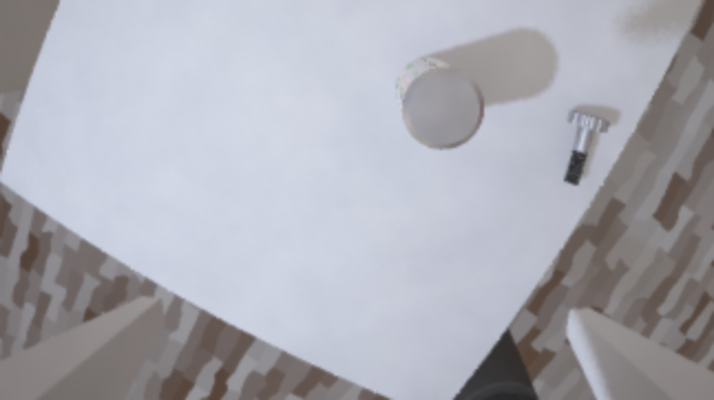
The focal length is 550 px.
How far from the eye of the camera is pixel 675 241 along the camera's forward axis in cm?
138.2

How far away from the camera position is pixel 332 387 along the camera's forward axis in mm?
1547

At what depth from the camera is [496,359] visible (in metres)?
0.575

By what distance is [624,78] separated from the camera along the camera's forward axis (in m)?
0.454

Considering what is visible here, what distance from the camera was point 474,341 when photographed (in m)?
0.539

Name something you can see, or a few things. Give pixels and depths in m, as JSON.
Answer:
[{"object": "bolt", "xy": [582, 142], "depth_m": 0.447}, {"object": "can", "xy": [438, 102], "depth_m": 0.335}]

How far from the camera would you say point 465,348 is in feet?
1.776
